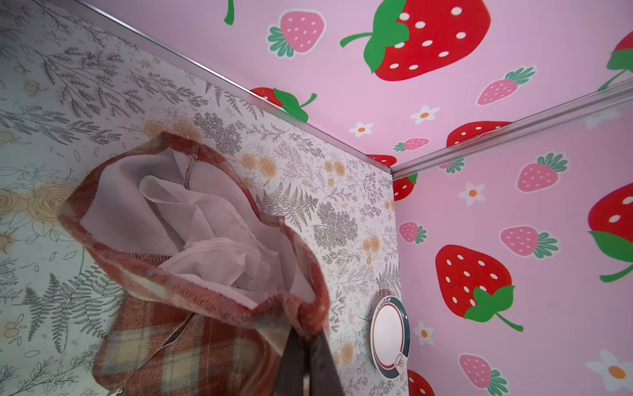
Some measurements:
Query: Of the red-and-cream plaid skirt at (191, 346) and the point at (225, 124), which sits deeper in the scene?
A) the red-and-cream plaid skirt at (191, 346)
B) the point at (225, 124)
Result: B) the point at (225, 124)
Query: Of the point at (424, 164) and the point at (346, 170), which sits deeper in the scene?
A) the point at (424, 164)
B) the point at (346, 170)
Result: A) the point at (424, 164)
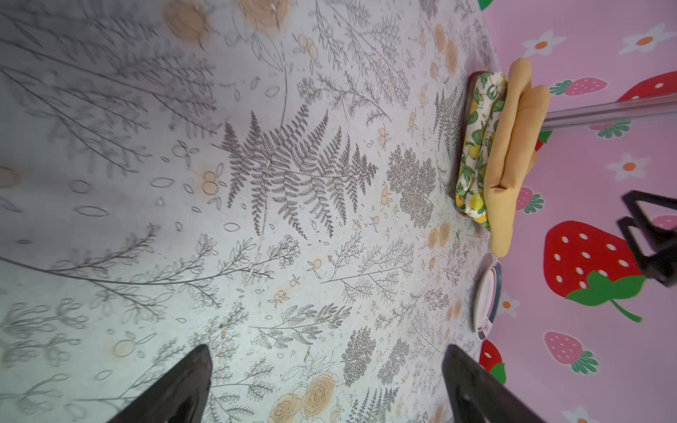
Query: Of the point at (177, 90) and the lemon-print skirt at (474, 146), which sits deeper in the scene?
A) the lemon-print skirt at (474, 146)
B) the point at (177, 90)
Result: A) the lemon-print skirt at (474, 146)
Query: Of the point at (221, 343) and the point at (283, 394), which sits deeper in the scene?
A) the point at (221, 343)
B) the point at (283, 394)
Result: B) the point at (283, 394)
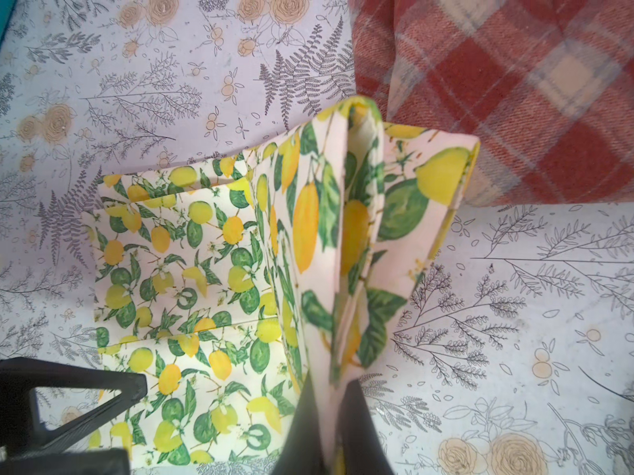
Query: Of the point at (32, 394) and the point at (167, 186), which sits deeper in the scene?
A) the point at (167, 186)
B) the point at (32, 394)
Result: A) the point at (167, 186)
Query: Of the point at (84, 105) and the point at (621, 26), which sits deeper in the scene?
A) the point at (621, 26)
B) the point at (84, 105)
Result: B) the point at (84, 105)
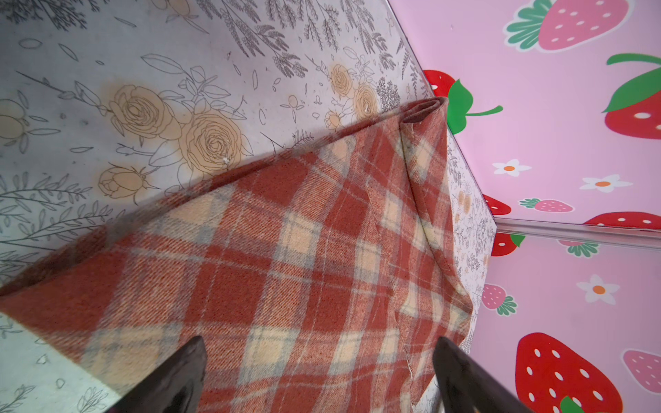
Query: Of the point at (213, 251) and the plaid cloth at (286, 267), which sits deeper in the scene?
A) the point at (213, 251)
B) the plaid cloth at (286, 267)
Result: B) the plaid cloth at (286, 267)
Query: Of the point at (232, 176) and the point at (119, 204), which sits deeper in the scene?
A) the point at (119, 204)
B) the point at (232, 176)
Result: B) the point at (232, 176)
